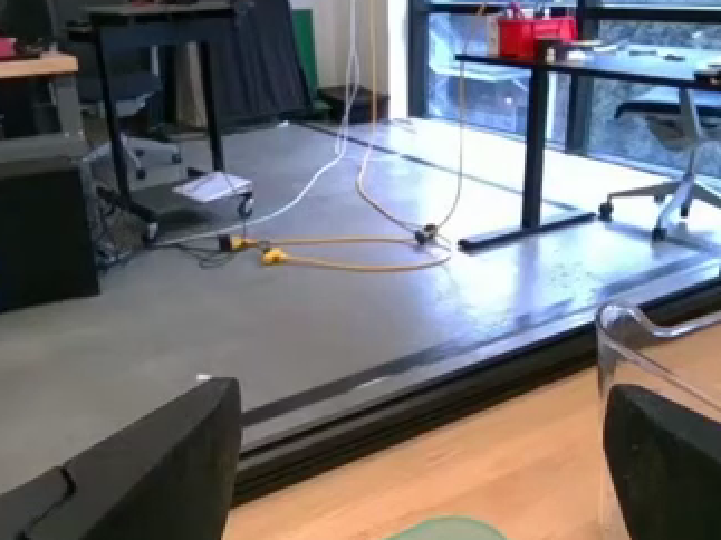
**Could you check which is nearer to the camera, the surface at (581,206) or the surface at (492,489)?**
surface at (492,489)

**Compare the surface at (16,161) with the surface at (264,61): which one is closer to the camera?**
surface at (16,161)

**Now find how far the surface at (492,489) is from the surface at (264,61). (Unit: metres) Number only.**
5.07

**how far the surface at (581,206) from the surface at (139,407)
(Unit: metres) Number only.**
2.35

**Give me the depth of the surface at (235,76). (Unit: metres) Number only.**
5.05

